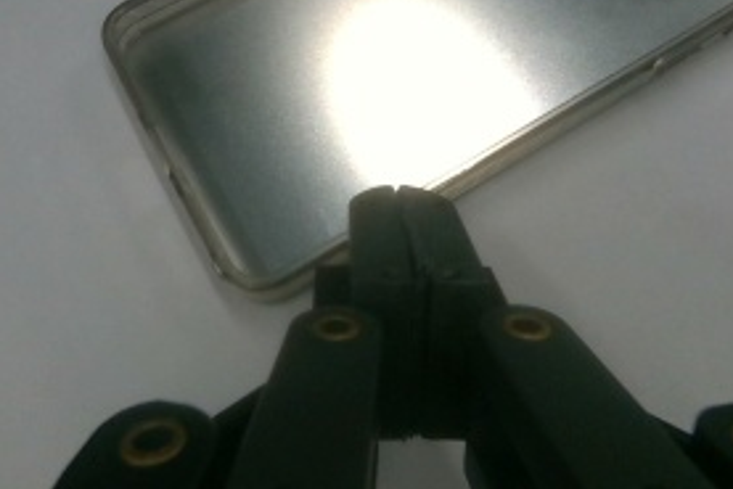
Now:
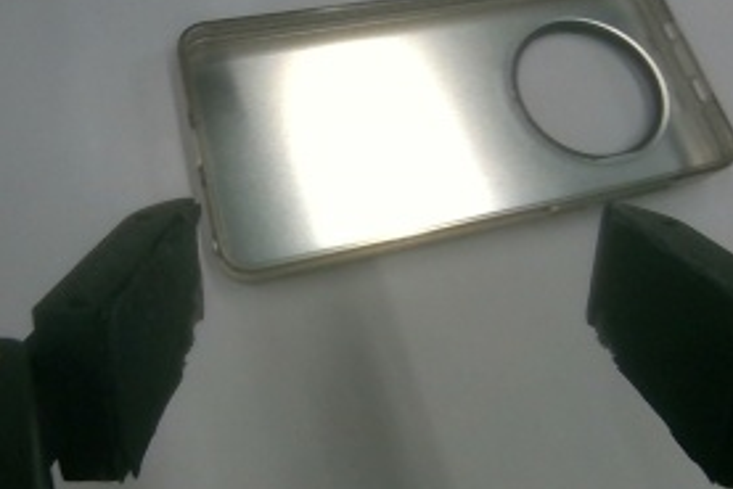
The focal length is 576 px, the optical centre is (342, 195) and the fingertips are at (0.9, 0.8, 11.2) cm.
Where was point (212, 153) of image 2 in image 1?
[183, 153]
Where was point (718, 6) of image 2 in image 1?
out of view
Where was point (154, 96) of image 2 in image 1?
[98, 108]
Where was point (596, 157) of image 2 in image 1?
out of view
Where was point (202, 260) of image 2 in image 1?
[212, 292]
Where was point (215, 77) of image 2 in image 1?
[165, 63]
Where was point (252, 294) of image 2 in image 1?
[283, 313]
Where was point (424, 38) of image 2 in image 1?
out of view
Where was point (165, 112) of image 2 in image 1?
[118, 127]
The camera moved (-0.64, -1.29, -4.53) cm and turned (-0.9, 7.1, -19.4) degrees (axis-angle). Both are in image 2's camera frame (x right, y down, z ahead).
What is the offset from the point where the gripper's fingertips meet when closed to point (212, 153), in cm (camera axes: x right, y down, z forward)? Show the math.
Same point in image 1: (183, 153)
Lens distortion: small
Without the rotation = (183, 153) rotated by (0.9, -7.1, 19.4) degrees = (130, 77)
Disparity in x = 130 - 212 = -82 px
Pixels from centre = 130 - 342 = -212 px
Depth = (focal length * move right - pixels from centre * move ahead) / disparity = (576 * (-0.64) - (-212) * (-4.53)) / (-82) = (-368.64 - 960.36) / (-82) = -1329 / (-82) = 16.2 cm
Right of the camera = (x - centre x) * depth / focal length = (212 - 342) * 16.2 / 576 = -3.7 cm
Down from the camera = (y - centre y) * depth / focal length = (153 - 195) * 16.2 / 576 = -1.2 cm
From the fingertips = (right, down, depth) - fingertips = (-3.7, -1.2, 16.2) - (0.9, 0.8, 11.2) = (-4.6, -2.0, 5.0) cm
Would closing now pinch that exact spot? no
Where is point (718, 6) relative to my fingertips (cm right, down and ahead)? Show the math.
Same point in image 1: out of view, so can't triangulate
Depth by eye ≈ 22.4 cm
Right of the camera ≈ 14.8 cm
Down from the camera ≈ -7.4 cm
From the fingertips = (right, down, depth) - fingertips = (14.8, -7.4, 22.4) - (0.9, 0.8, 11.2) = (13.9, -8.2, 11.2) cm
Would closing now pinch that exact spot? no
